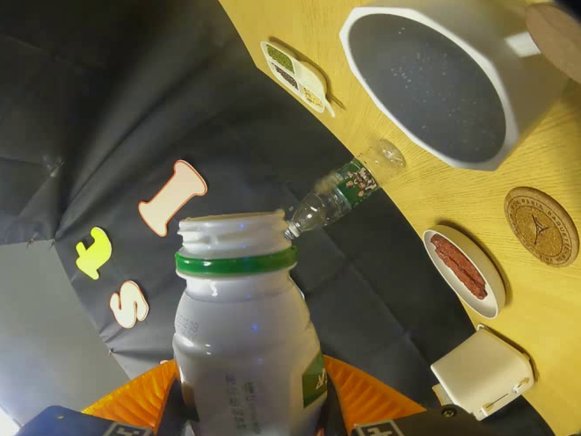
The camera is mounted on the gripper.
| sensor-to-point at (90,265) distance | 101.9 centimetres. |
| camera depth of the flat card seen at (296,76) | 41.8 centimetres. |
| depth to the small dish seen at (464,272) | 35.8 centimetres. |
| the point at (106,278) distance to camera | 100.8 centimetres. |
| range offset the point at (129,338) behind the cream box seen at (482,372) | 64.5 centimetres. |
